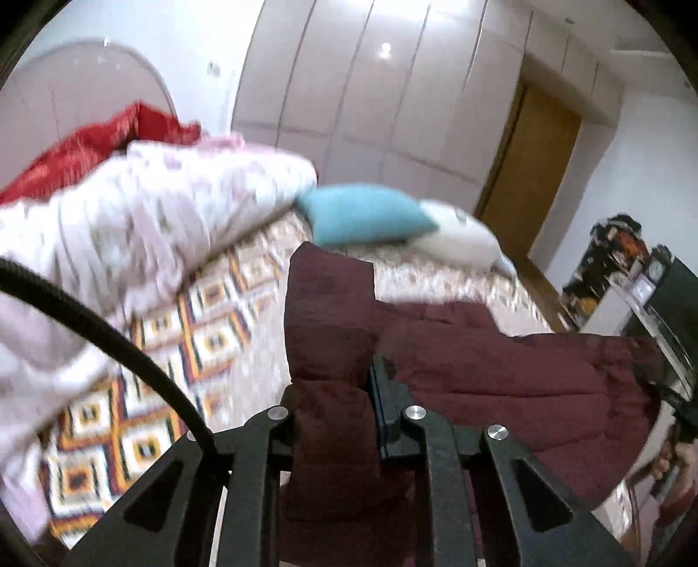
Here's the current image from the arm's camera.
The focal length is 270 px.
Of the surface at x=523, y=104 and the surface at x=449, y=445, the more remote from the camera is the surface at x=523, y=104.
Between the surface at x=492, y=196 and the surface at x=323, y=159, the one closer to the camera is the surface at x=323, y=159.
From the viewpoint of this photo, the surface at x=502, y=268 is 1.0 m away.
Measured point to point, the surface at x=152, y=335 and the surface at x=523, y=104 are 3.3 m apart.
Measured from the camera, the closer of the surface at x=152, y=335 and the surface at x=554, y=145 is the surface at x=152, y=335.
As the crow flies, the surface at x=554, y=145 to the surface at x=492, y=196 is 1.1 m.
